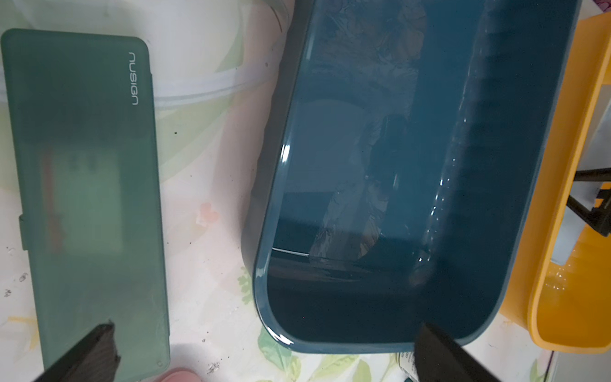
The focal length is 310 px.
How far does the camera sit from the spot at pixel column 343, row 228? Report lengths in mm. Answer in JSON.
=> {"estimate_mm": 285}
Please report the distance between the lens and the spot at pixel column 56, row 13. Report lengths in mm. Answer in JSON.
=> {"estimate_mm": 153}
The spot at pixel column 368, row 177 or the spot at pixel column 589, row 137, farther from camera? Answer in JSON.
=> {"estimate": "spot at pixel column 589, row 137"}
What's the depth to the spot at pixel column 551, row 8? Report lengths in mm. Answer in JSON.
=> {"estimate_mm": 293}
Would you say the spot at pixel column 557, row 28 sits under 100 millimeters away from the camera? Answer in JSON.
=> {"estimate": false}
